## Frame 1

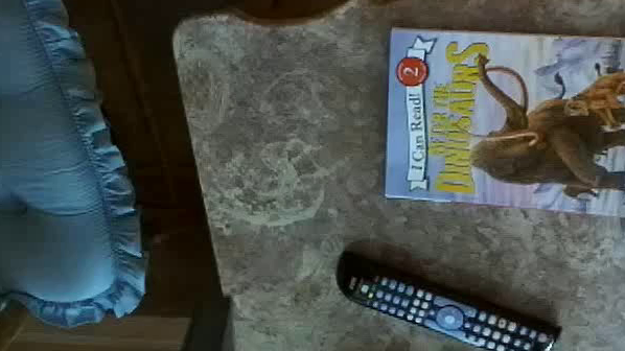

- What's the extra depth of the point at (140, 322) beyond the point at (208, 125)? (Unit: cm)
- about 78.7 cm
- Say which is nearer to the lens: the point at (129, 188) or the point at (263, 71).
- the point at (263, 71)
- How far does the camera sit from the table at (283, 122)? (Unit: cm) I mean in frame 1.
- about 68.4 cm
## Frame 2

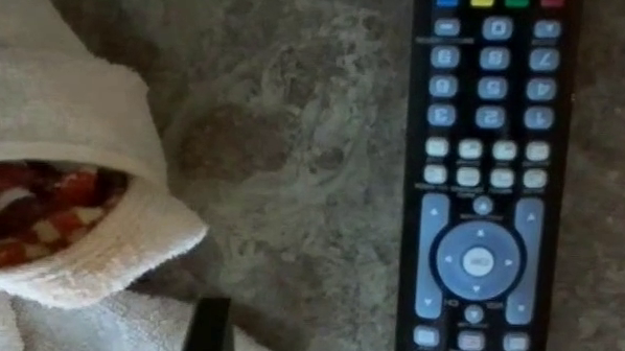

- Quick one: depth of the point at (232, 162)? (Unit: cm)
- about 26.5 cm
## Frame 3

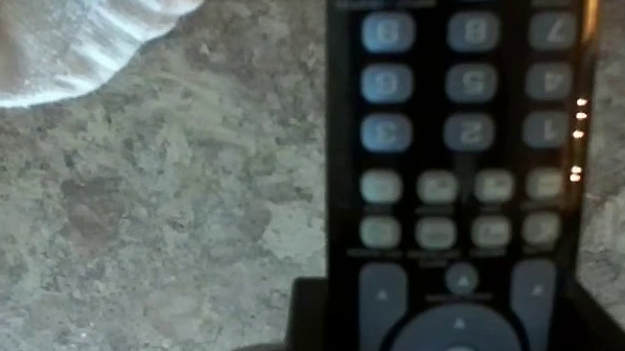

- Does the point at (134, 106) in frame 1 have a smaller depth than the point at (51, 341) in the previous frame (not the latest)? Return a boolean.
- false
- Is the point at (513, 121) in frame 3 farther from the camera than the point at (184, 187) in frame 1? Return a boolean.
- false
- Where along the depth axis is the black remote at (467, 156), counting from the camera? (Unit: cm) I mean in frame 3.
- about 14.1 cm
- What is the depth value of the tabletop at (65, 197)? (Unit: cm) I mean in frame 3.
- about 26.9 cm
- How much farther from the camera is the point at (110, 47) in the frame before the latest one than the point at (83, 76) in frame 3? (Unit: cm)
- 4.3 cm
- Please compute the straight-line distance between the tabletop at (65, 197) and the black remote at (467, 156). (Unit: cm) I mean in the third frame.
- about 17.3 cm
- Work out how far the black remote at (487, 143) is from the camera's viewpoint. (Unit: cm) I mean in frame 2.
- about 21.2 cm
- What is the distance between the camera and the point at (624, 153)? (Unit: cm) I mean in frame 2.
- about 24.6 cm
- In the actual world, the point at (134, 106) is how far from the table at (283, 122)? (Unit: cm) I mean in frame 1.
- about 53.8 cm
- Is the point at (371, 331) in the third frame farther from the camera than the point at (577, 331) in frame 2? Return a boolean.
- false
